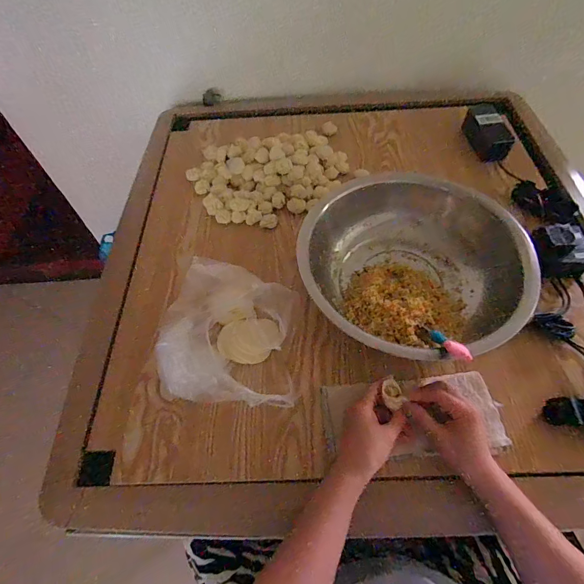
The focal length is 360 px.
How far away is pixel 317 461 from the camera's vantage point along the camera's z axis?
45.3cm

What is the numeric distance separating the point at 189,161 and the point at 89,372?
0.490 meters

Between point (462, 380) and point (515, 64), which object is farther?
point (515, 64)

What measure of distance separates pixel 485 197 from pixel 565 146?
1150 millimetres

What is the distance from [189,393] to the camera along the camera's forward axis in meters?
0.476

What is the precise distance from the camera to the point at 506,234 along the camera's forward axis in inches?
21.46

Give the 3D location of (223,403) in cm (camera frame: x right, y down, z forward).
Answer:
(-9.7, 15.9, 50.8)

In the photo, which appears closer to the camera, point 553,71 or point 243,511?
point 243,511

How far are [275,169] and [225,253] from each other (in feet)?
0.674

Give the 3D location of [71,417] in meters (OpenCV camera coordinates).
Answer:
(-0.327, 0.187, 0.531)

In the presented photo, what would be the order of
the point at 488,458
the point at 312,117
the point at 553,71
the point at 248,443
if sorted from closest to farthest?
the point at 488,458 → the point at 248,443 → the point at 312,117 → the point at 553,71

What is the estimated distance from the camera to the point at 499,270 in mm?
539

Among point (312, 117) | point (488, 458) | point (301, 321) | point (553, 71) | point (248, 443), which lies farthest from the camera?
point (553, 71)

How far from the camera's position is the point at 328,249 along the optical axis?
60.3 centimetres

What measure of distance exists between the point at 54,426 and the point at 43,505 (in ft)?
0.334

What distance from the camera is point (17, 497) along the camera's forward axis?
413 mm

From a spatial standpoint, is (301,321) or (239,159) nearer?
(301,321)

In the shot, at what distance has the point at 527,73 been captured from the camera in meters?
1.303

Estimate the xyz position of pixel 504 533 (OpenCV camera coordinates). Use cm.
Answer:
(23.3, 26.6, 39.3)

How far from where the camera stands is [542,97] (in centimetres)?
132.1

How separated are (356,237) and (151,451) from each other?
1.515ft

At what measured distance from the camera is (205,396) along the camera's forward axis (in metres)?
0.481

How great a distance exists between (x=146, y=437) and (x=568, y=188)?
0.888 metres
